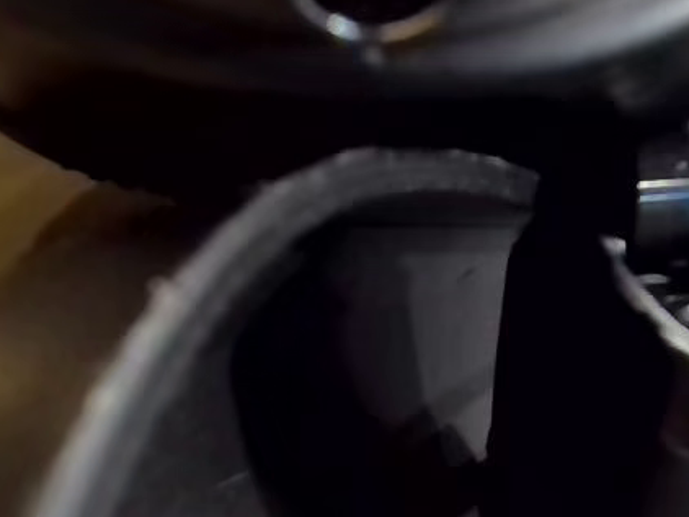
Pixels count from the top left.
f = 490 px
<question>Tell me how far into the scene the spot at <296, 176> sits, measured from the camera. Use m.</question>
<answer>0.059 m.</answer>
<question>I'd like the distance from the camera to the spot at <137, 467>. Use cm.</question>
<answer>6.3 cm.</answer>
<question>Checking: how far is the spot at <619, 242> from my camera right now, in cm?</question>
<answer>4.9 cm.</answer>
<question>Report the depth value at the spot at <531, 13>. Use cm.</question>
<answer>4.5 cm.</answer>
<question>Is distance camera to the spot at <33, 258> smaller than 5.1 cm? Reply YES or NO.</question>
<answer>NO.</answer>
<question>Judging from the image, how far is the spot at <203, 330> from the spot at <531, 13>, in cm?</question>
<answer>4.9 cm.</answer>
